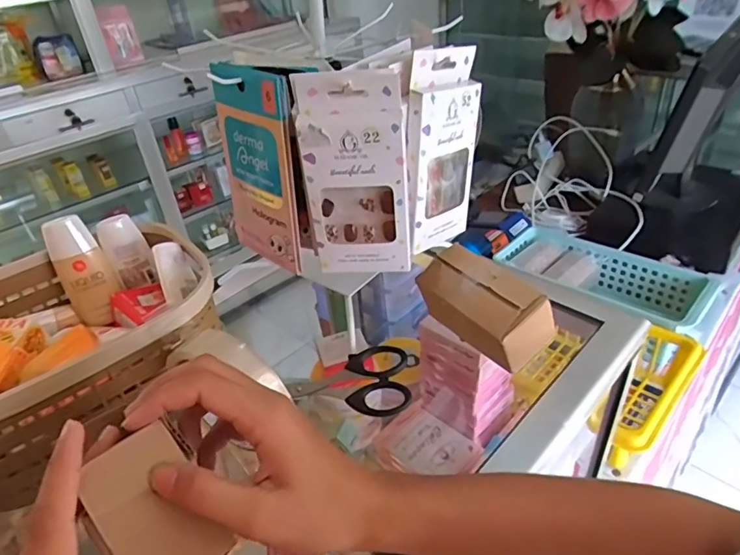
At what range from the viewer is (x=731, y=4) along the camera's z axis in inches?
45.07

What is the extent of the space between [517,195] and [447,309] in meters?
0.788

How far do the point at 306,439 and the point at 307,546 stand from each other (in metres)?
0.048

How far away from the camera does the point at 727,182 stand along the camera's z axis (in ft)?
3.173

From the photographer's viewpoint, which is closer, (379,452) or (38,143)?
(379,452)

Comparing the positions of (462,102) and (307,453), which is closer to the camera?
(307,453)

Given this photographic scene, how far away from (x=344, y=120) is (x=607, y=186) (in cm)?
85.3

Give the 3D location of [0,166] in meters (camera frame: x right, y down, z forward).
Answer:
(-1.000, -0.302, 1.410)

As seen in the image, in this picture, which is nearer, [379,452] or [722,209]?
[379,452]

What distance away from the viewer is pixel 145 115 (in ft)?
5.196

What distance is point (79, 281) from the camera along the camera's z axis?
1.404 feet

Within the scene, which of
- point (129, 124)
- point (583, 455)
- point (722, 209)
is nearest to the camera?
point (583, 455)

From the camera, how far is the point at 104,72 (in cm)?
160.5

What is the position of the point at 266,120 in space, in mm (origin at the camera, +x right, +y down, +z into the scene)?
(-69, -104, 345)

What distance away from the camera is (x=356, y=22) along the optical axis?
208.7cm

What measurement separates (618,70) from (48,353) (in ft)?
3.522

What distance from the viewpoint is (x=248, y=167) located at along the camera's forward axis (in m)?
0.381

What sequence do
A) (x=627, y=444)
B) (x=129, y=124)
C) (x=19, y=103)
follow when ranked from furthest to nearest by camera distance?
(x=129, y=124) → (x=19, y=103) → (x=627, y=444)

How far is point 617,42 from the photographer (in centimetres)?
104.9

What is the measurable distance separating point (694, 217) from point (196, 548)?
3.203 feet

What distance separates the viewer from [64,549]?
21.6 cm

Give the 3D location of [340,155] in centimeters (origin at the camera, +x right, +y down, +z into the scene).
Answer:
(-2.0, -8.0, 34.3)

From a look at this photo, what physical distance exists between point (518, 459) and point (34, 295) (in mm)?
628
